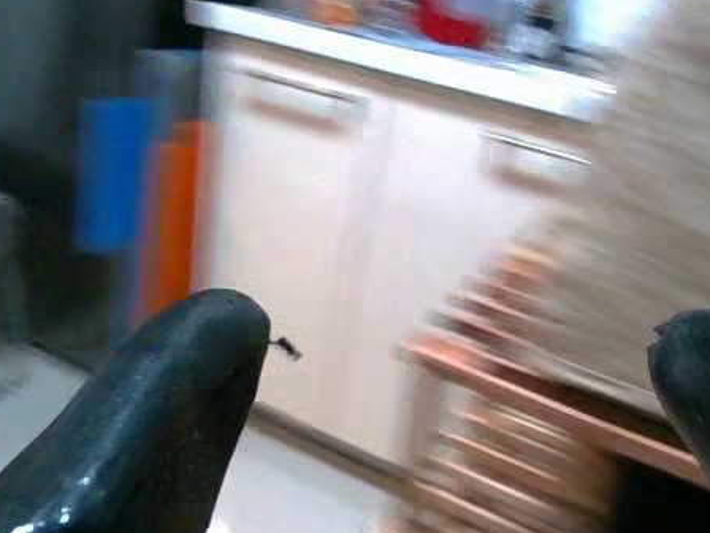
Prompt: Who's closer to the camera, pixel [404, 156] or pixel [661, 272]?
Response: pixel [661, 272]

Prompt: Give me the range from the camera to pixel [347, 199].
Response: 1009 mm

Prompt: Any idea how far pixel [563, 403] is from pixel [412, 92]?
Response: 608 mm

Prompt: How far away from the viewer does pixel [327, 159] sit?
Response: 1007 mm

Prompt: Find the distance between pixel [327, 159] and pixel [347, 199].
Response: 69 mm

